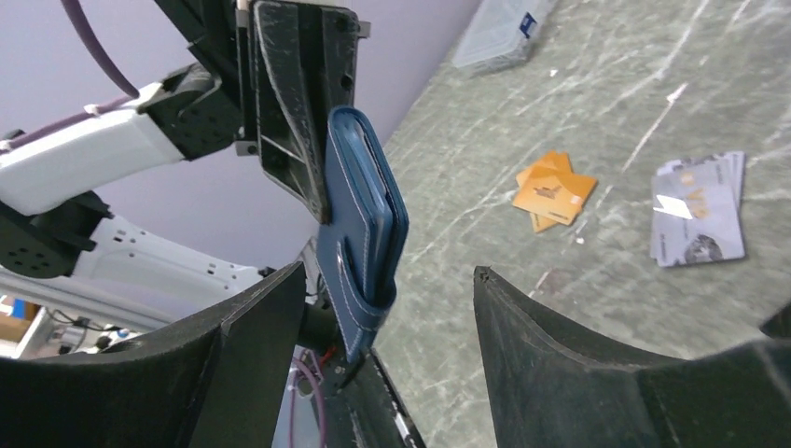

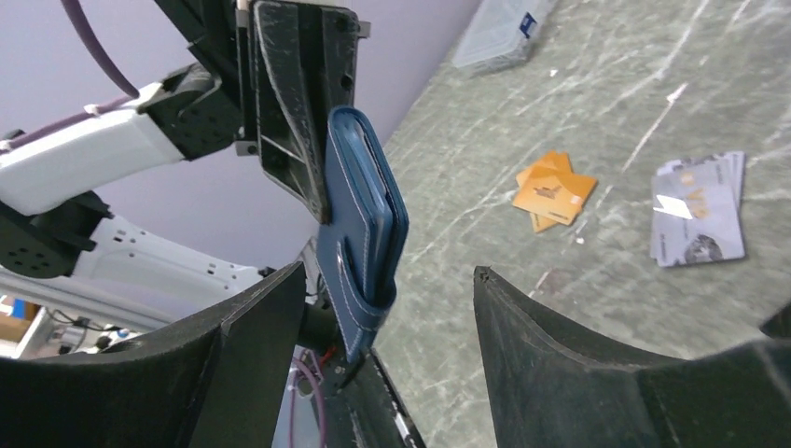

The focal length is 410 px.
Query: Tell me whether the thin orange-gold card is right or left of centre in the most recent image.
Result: Right.
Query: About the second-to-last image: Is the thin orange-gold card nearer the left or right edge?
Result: Right.
